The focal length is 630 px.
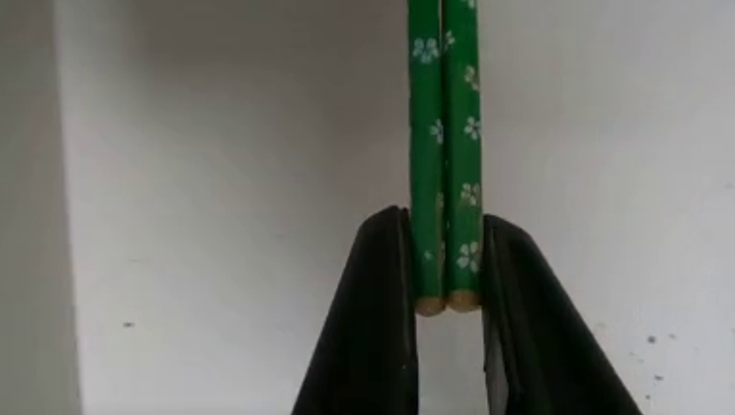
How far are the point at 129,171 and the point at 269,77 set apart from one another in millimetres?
52

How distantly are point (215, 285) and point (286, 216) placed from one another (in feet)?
0.110

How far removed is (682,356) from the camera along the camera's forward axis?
9.14 inches

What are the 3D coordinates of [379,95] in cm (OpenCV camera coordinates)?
(0.4, -3.5, 20.2)

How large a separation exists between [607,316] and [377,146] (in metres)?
0.106

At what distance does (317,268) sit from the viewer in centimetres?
21.3

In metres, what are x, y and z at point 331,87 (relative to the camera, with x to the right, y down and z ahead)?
(-0.011, -0.037, 0.200)

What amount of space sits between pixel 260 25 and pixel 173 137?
4.3cm

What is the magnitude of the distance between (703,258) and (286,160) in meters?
0.155

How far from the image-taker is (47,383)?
0.186 m

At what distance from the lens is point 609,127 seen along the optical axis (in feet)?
0.699

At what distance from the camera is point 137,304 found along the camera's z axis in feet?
0.677

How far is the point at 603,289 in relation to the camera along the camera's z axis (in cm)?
22.3

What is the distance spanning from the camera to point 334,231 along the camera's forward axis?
8.31 inches

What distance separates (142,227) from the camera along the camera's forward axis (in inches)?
7.94

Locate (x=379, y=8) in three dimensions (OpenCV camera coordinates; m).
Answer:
(0.004, -0.061, 0.197)

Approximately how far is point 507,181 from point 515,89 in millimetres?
31

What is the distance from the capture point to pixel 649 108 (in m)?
0.213
